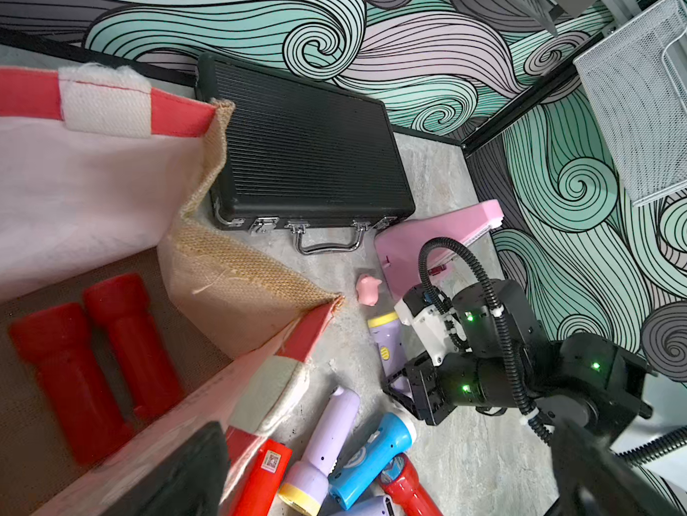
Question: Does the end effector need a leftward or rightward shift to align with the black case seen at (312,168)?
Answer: left

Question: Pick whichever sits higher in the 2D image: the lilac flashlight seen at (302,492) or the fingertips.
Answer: the fingertips

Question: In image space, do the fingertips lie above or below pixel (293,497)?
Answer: above

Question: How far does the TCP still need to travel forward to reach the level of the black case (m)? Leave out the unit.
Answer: 0.387

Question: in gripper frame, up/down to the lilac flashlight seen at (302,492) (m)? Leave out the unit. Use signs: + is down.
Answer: 0.290

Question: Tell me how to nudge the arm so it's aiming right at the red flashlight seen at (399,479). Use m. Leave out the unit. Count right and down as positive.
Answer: 0.014, 0.350

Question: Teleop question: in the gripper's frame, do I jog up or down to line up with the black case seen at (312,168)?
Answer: down

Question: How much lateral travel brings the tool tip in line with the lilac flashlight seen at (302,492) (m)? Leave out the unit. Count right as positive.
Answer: -0.089

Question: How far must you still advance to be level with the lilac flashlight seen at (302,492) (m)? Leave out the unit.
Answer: 0.139

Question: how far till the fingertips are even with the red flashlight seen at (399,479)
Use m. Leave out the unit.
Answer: 0.184

